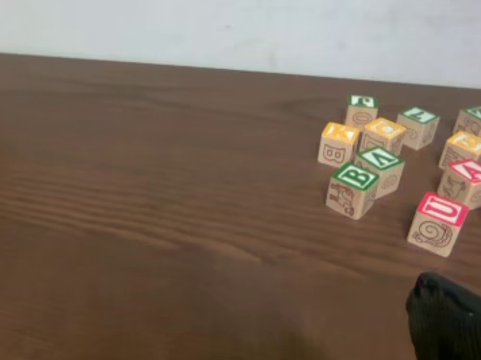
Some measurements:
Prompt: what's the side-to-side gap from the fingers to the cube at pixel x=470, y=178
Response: 22.3 centimetres to the right.

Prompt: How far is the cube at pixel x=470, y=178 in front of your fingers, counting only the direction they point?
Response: Roughly 23.2 centimetres.

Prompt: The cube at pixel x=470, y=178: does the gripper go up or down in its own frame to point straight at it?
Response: Down.

